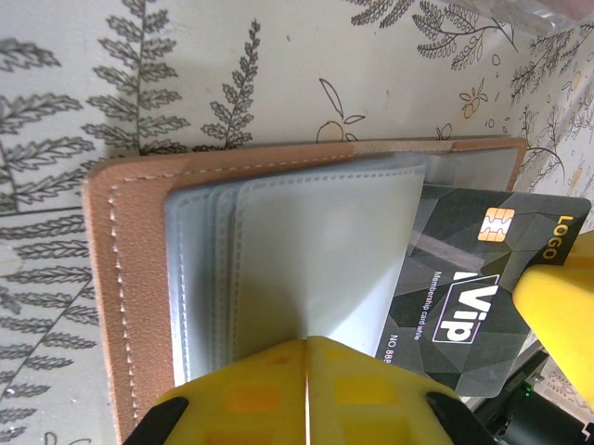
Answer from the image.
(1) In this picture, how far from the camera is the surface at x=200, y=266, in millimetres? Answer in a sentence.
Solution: The camera sees the surface at x=200, y=266 at a depth of 67 mm.
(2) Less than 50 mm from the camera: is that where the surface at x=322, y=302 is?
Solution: no
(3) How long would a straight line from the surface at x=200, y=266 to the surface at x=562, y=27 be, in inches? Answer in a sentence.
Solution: A string stretched from the surface at x=200, y=266 to the surface at x=562, y=27 would measure 6.0 in.
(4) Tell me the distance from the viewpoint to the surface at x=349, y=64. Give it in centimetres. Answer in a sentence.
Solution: The z-distance from the camera to the surface at x=349, y=64 is 8.1 cm.
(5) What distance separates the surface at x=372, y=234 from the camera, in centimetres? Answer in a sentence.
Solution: The range from the camera to the surface at x=372, y=234 is 9.3 cm.
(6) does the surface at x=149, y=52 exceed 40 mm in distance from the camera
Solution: yes
